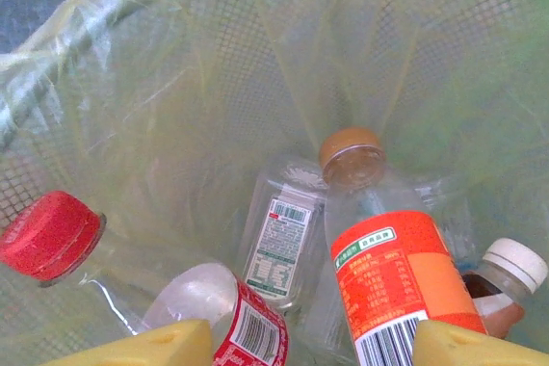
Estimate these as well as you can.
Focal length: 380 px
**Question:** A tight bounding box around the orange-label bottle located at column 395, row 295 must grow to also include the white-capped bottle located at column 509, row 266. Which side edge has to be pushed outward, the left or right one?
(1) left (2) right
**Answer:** (2)

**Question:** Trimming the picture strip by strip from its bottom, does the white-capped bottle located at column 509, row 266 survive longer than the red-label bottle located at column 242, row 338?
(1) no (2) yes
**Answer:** (2)

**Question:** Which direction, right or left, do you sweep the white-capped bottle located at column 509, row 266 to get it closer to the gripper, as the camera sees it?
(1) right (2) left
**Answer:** (2)

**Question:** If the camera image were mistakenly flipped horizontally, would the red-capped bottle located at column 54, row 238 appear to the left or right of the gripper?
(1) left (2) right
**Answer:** (2)

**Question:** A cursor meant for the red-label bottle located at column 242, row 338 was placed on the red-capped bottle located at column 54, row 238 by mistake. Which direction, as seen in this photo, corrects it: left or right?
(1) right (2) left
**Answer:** (1)

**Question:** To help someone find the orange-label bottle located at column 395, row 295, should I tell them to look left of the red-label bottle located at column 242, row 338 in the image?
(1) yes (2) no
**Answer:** (2)

